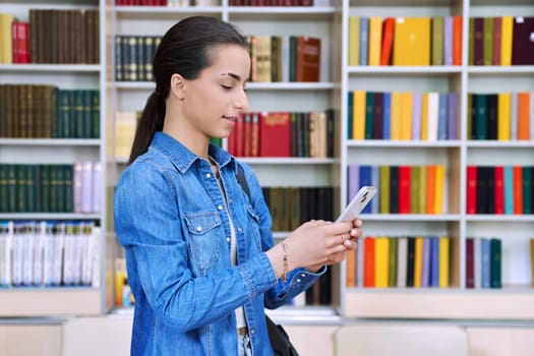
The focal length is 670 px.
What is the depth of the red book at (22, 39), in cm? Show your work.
Edge pixels: (20, 21), (21, 63)
Real size ≈ 21.6 cm
Size in pixels = √((21 − 20)² + (63 − 21)²) = 42 px
Distance = focal length × real size / size in pixels = 670 × 21.6 / 42 = 344.6 cm
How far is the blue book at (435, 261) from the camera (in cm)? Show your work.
Edge pixels: (435, 236), (434, 287)
Real size ≈ 26.0 cm
Size in pixels = √((435 − 434)² + (287 − 236)²) = 51 px
Distance = focal length × real size / size in pixels = 670 × 26.0 / 51 = 341.6 cm
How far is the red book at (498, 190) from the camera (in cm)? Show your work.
Edge pixels: (499, 165), (499, 214)
Real size ≈ 24.8 cm
Size in pixels = 214 − 165 = 49 px
Distance = focal length × real size / size in pixels = 670 × 24.8 / 49 = 339.1 cm
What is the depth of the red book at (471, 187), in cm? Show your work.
Edge pixels: (471, 165), (471, 214)
Real size ≈ 24.9 cm
Size in pixels = 214 − 165 = 49 px
Distance = focal length × real size / size in pixels = 670 × 24.9 / 49 = 340.5 cm
